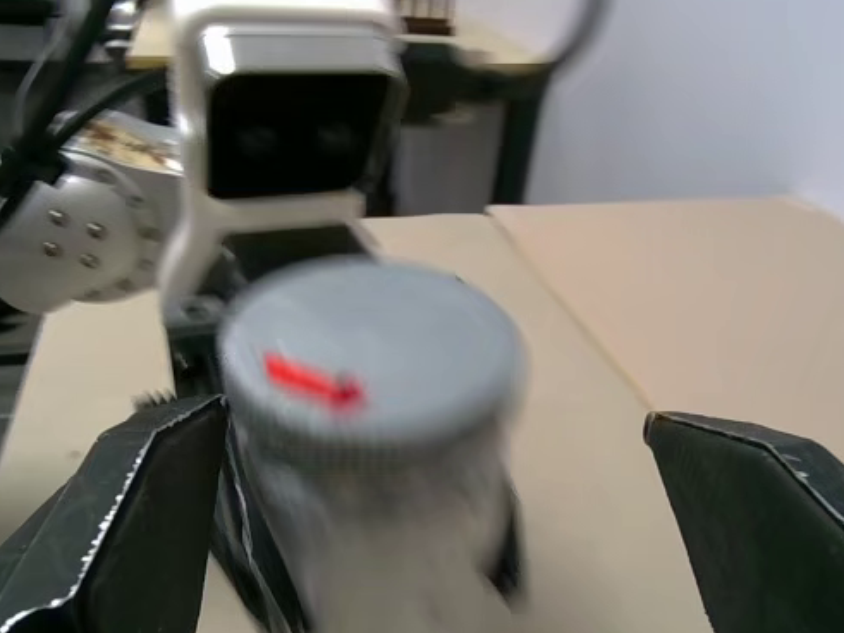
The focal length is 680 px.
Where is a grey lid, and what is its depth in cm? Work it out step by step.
Location: (428, 350)
Endpoints: (220, 355), (521, 355)
Size in pixels = 521 - 220 = 301 px
True size ≈ 4.5 cm
Distance = focal length · true size / size in pixels = 680 · 4.5 / 301 = 10.2 cm
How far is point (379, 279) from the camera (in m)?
0.114
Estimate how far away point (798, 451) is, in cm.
7.4
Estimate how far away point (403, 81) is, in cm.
14.2
